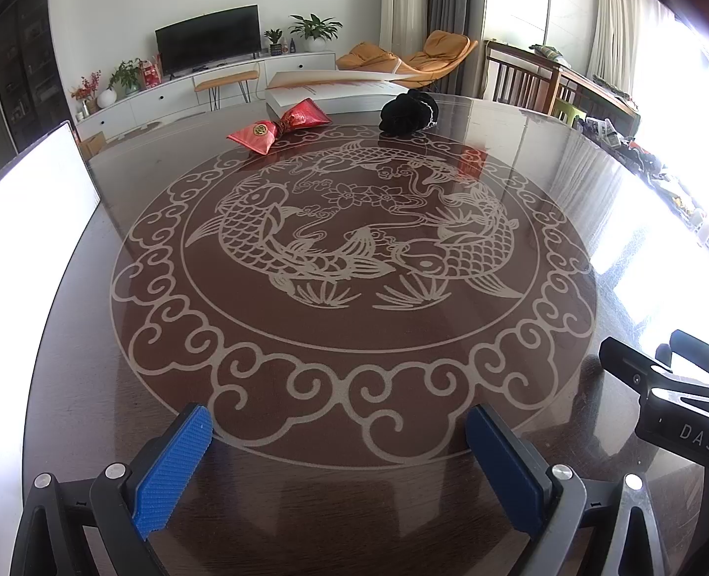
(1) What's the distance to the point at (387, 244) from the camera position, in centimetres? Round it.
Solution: approx. 18 cm
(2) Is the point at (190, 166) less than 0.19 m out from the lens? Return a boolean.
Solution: false
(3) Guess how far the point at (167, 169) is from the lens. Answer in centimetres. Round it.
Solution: approx. 26 cm
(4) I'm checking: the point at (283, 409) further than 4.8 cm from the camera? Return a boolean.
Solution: true
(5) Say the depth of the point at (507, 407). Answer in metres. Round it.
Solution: approx. 0.12 m
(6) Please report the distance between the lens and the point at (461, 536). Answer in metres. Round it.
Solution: approx. 0.08 m
